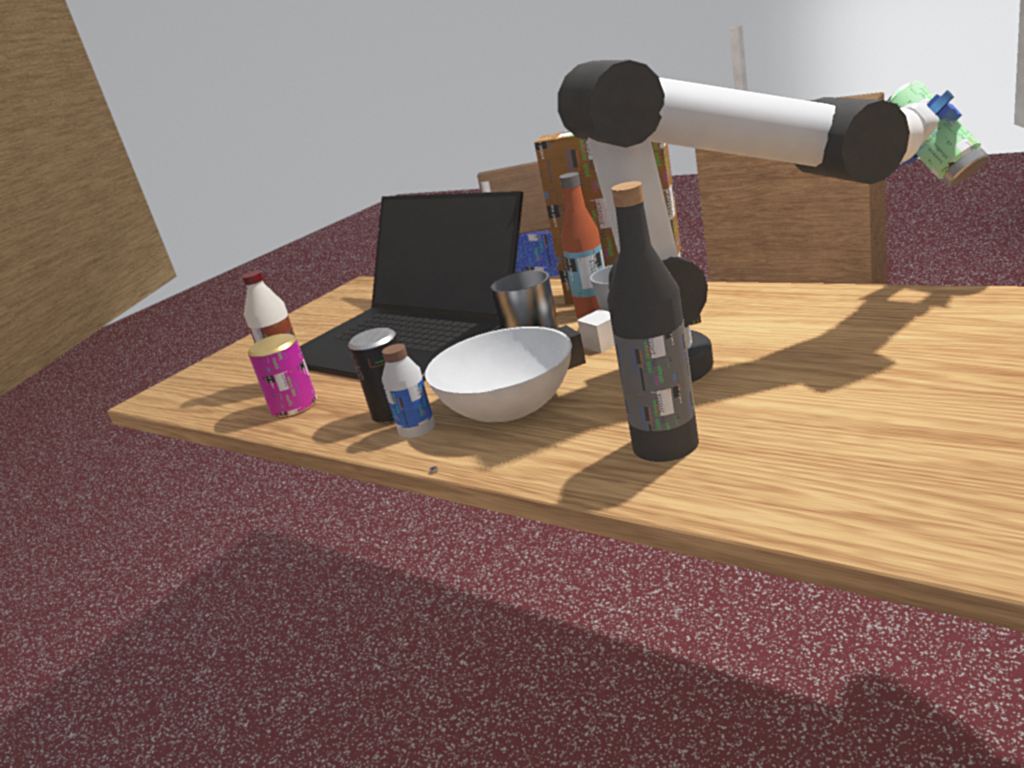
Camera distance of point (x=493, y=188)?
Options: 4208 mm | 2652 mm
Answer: 2652 mm
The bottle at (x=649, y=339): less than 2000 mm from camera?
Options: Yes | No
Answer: Yes
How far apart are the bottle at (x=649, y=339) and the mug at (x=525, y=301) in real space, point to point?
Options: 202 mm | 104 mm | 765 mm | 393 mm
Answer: 393 mm
